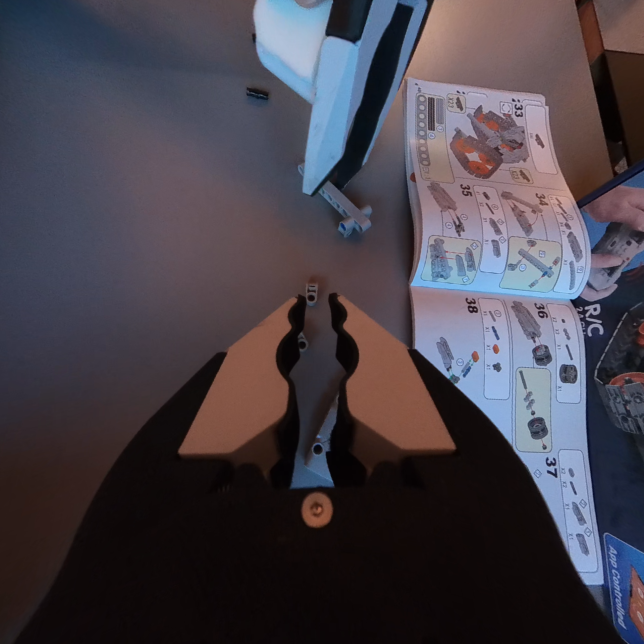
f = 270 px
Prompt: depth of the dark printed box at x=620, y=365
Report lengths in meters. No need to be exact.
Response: About 0.17 meters.

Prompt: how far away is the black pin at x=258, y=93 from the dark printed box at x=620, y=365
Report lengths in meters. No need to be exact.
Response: Somewhere around 0.31 meters.

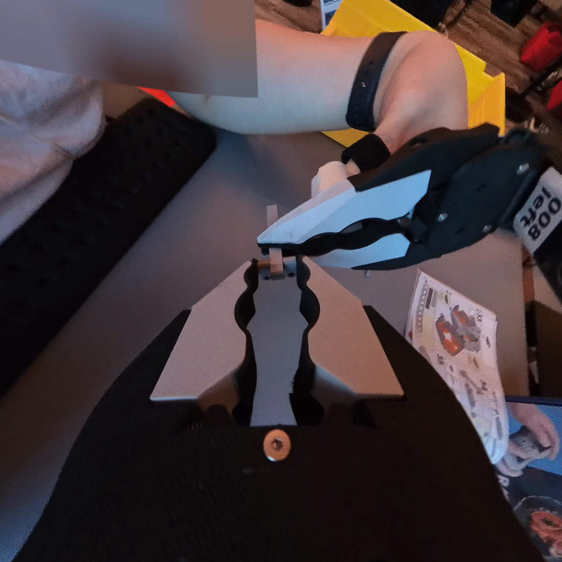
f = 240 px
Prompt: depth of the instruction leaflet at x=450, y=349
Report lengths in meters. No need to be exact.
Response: About 0.28 meters.

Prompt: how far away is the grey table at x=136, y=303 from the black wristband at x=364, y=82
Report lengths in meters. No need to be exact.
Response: Somewhere around 0.27 meters.

